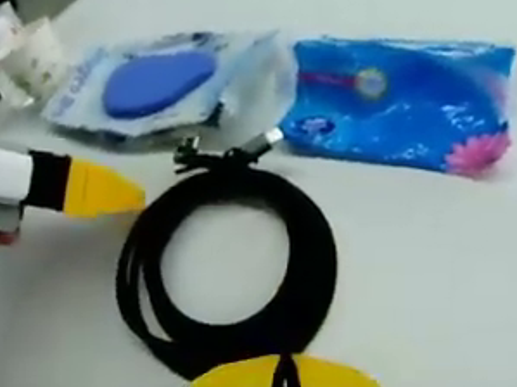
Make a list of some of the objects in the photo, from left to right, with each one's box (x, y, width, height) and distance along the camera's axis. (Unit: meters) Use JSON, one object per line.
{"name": "blue plastic wipes pack", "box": [41, 33, 237, 110], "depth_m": 0.251}
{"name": "coiled black cable", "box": [116, 150, 221, 230], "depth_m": 0.145}
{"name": "blue plastic wipes pack", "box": [280, 38, 237, 138], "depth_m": 0.187}

